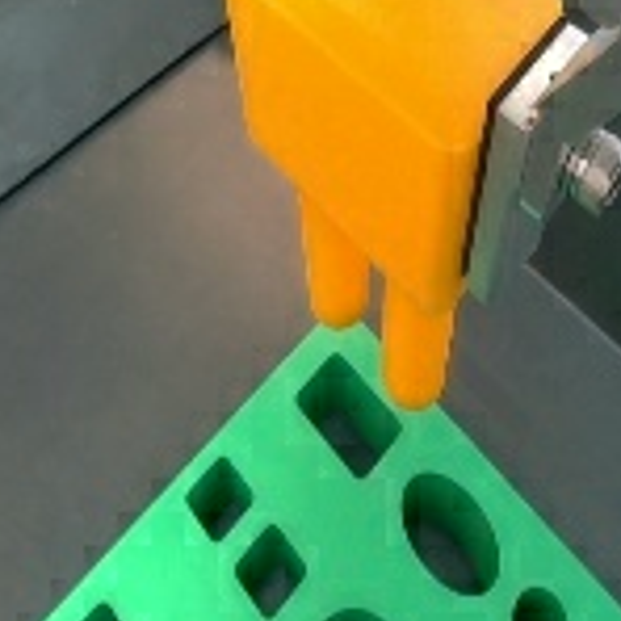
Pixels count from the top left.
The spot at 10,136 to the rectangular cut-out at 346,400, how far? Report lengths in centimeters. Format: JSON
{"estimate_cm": 28.9}
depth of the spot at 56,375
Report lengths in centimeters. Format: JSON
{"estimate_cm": 42.4}
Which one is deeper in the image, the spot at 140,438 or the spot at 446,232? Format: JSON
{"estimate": "spot at 140,438"}
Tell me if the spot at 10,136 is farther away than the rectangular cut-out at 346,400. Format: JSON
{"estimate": true}
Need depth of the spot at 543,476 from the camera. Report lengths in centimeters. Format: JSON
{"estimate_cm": 38.8}
